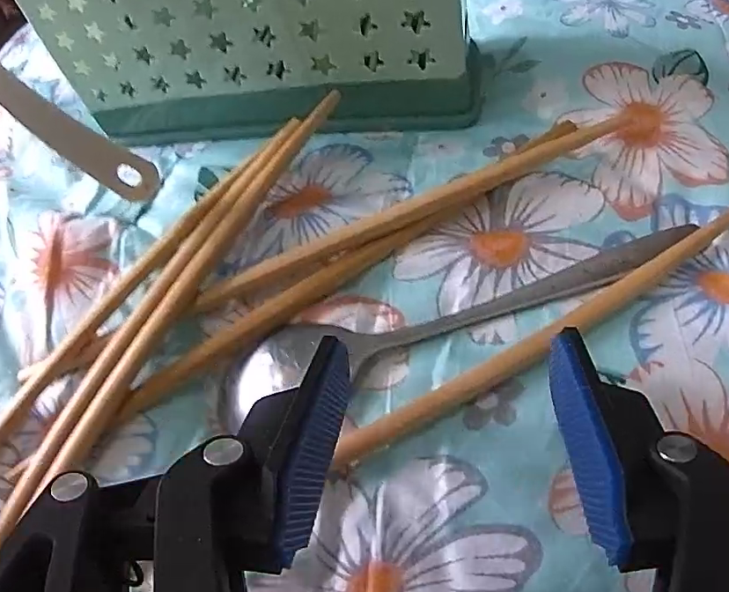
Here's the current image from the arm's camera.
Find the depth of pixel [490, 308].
It's about 15.2 centimetres away.
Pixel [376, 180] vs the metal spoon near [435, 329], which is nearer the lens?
That's the metal spoon near [435, 329].
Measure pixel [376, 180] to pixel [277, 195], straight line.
3.6 centimetres or so.
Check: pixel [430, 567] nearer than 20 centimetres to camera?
Yes
